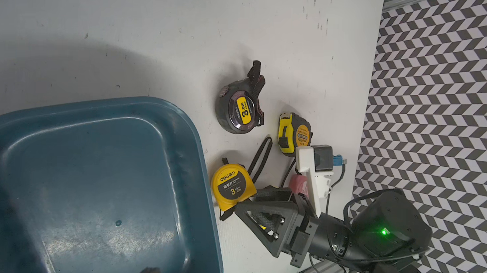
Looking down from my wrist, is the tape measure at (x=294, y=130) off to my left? no
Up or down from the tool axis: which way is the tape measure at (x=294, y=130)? down
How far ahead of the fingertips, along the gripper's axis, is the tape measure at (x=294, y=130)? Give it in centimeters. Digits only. 30.7
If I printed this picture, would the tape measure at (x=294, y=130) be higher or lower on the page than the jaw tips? higher
